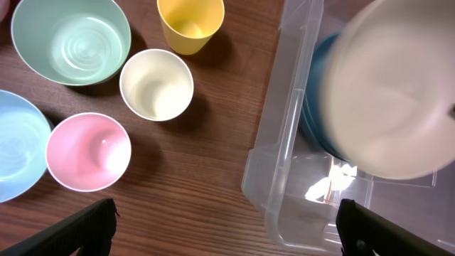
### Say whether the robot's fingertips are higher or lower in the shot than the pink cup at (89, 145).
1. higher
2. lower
2

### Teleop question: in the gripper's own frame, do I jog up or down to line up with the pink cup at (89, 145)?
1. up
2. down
2

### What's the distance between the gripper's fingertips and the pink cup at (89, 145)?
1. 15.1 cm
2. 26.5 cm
2

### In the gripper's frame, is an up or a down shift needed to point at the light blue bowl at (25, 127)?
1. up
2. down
2

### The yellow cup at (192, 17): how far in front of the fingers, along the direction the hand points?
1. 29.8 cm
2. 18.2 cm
1

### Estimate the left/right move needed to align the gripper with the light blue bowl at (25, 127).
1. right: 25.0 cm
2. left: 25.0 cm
2

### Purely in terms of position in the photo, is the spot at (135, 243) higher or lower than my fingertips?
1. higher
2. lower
2

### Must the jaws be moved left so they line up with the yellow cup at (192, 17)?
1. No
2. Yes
2

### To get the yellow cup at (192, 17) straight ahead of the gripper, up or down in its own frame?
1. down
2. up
2

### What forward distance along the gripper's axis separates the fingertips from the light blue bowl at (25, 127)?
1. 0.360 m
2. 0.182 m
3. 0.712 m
2

